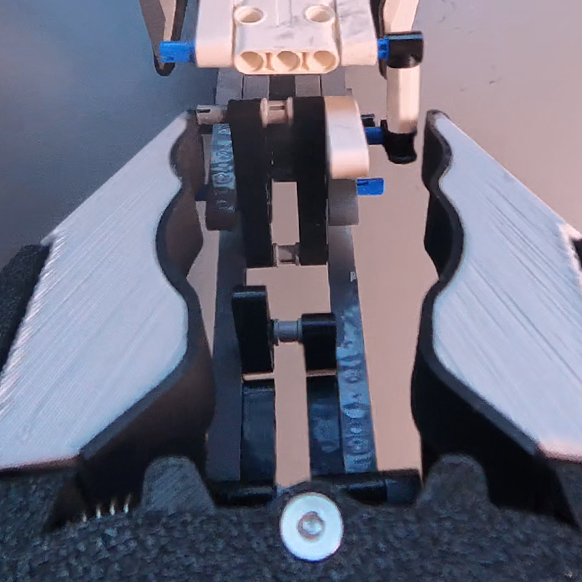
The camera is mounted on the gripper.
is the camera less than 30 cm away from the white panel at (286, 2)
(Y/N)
Y
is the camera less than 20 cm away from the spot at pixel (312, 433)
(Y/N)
Y
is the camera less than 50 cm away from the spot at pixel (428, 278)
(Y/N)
Y
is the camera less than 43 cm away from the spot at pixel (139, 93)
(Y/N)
Y
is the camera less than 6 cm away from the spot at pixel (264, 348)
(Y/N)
N
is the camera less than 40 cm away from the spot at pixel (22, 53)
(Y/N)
Y
